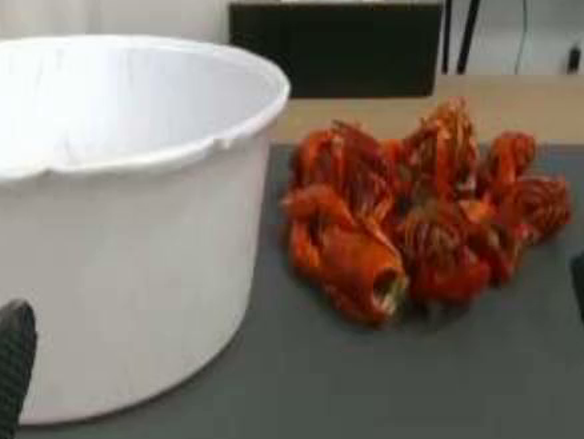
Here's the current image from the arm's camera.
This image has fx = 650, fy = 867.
How far is it from pixel (480, 387) over to the large white bowl located at (34, 194)?
A: 784 mm B: 202 mm C: 398 mm D: 102 mm
B
Depth reading at the large white bowl located at (34, 194)?
A: 223 mm B: 377 mm
A
I wonder if pixel (426, 396) is further away from the camera than pixel (46, 383).
A: Yes B: No
A
Along the viewing direction, how far away is pixel (480, 387)?
A: 1021 mm B: 679 mm C: 451 mm D: 300 mm
D
Please determine how far apart pixel (426, 396) and pixel (327, 180) are.
A: 157 mm B: 87 mm C: 48 mm
A
